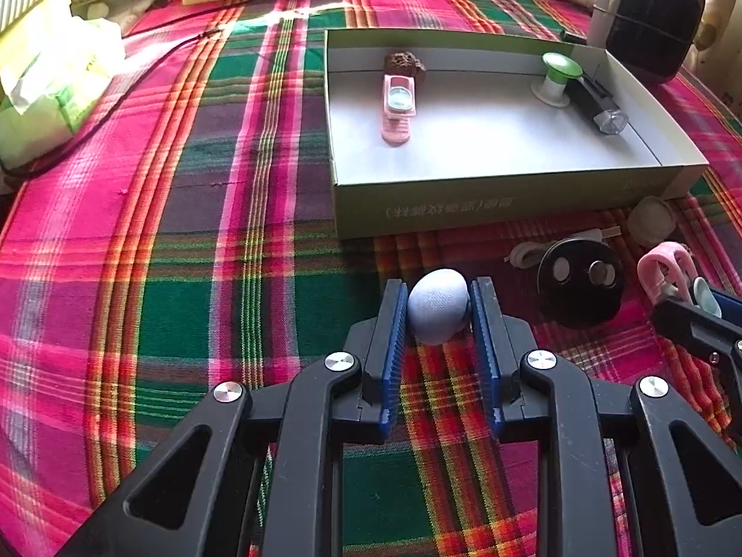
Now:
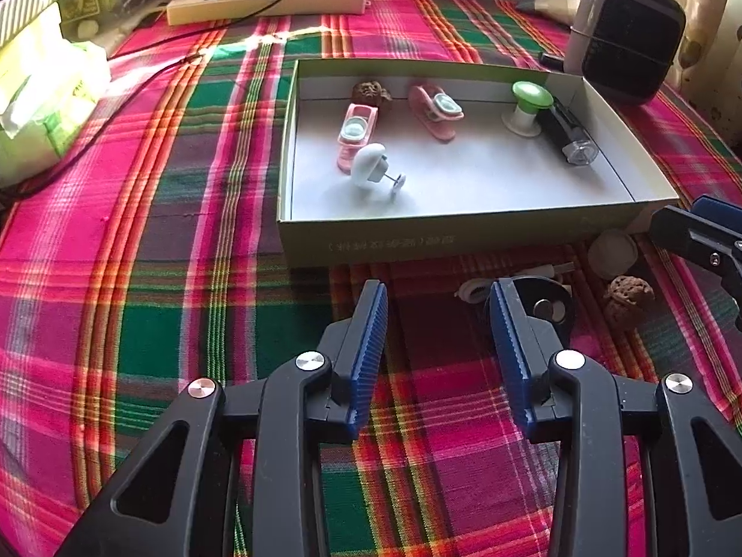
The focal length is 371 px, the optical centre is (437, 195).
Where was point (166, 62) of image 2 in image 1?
[183, 38]
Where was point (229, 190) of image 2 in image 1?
[259, 158]
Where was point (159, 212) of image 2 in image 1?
[183, 182]
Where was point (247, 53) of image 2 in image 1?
[268, 27]
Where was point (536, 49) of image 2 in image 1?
[557, 28]
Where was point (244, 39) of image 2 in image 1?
[264, 15]
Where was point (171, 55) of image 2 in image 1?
[188, 31]
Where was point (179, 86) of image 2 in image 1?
[199, 59]
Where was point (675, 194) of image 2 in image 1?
[705, 161]
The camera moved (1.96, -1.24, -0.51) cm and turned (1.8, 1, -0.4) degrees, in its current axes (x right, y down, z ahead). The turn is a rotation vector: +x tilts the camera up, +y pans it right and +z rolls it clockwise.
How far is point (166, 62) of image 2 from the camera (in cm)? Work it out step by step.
Match in image 1: (183, 38)
Lens distortion: too large to triangulate
Depth ≈ 27.0 cm
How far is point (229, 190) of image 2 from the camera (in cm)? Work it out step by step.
Match in image 1: (259, 158)
Lens distortion: too large to triangulate
Depth ≈ 19.2 cm
